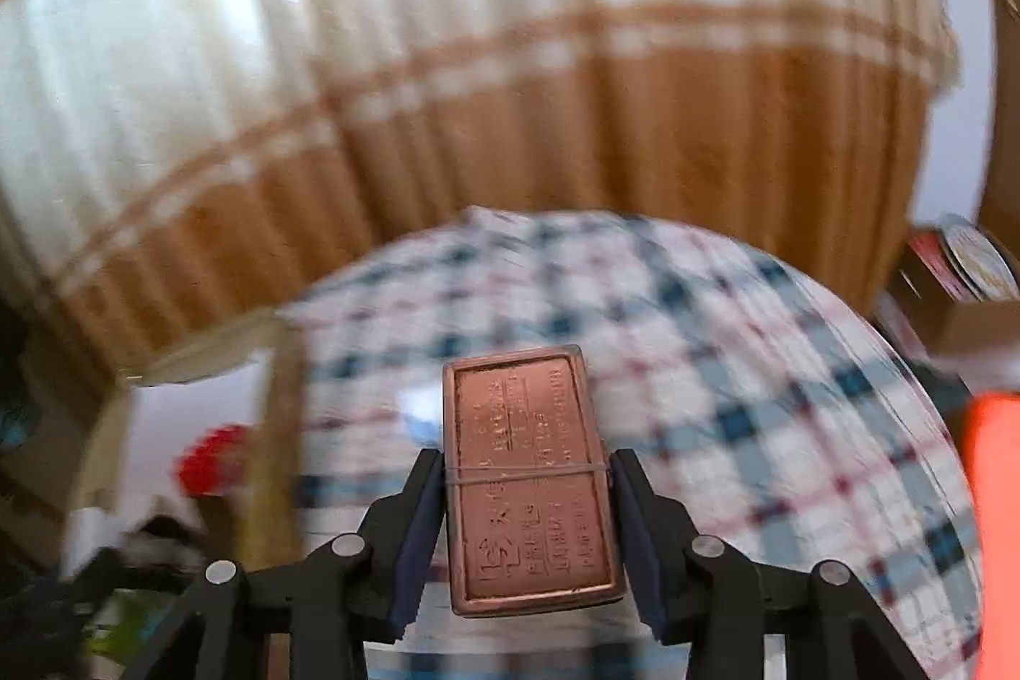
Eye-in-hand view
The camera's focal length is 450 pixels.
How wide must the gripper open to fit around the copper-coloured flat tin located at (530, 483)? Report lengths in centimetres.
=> 4.1 centimetres.
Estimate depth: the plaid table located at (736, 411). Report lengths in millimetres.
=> 215 millimetres.
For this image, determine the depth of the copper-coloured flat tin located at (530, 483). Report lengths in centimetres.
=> 10.8 centimetres.
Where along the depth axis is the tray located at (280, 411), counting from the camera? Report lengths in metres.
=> 0.251 metres.
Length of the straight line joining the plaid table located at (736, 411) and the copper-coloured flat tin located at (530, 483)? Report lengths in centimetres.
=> 15.5 centimetres.
